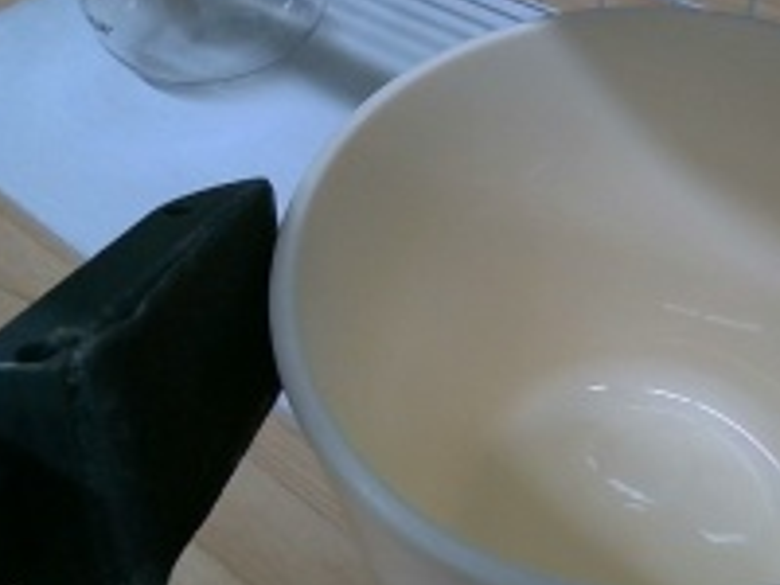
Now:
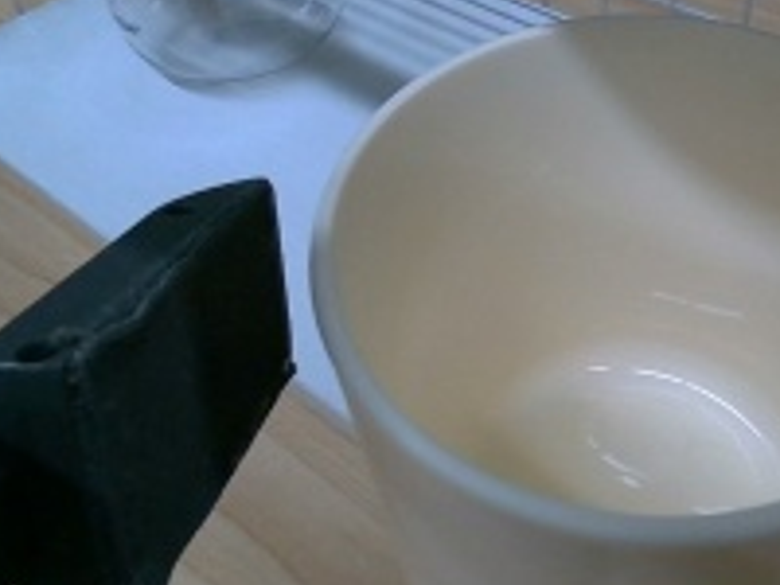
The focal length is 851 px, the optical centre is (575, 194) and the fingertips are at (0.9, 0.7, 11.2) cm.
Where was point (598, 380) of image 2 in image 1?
[598, 399]
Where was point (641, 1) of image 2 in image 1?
out of view
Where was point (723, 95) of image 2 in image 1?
[736, 96]
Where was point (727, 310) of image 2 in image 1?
[743, 323]
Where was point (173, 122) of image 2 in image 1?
[149, 127]
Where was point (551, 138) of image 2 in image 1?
[547, 144]
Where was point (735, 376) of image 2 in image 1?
[751, 398]
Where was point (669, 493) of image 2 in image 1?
[676, 518]
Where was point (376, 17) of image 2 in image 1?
[362, 14]
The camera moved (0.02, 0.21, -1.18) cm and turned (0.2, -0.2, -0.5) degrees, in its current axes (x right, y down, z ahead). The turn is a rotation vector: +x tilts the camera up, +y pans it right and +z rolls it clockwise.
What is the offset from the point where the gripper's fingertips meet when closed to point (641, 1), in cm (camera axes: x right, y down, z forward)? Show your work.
Same point in image 1: out of view, so can't triangulate
Depth by eye ≈ 32.1 cm
Right of the camera = (x - centre x) * depth / focal length = (641 - 575) * 32.1 / 851 = 2.5 cm
Down from the camera = (y - centre y) * depth / focal length = (1 - 194) * 32.1 / 851 = -7.3 cm
From the fingertips = (right, down, depth) - fingertips = (2.5, -7.3, 32.1) - (0.9, 0.7, 11.2) = (1.6, -8.0, 20.9) cm
Between the fingers? no
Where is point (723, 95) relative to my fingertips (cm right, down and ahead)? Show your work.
Same point in image 1: (736, 96)
Lens distortion: small
With the camera's turn undone = (736, 96) rotated by (-0.2, 0.2, 0.5) degrees = (740, 100)
Shift in x = 740 - 723 = 17 px
Pixels from centre = 740 - 575 = 165 px
Depth = (focal length * move right - pixels from centre * move ahead) / shift = (851 * 0.02 - 165 * (-1.18)) / 17 = (17.02 - (-194.7)) / 17 = 211.72 / 17 = 12.5 cm
Right of the camera = (x - centre x) * depth / focal length = (723 - 575) * 12.5 / 851 = 2.2 cm
Down from the camera = (y - centre y) * depth / focal length = (95 - 194) * 12.5 / 851 = -1.5 cm
From the fingertips = (right, down, depth) - fingertips = (2.2, -1.5, 12.5) - (0.9, 0.7, 11.2) = (1.3, -2.2, 1.3) cm
Between the fingers? no
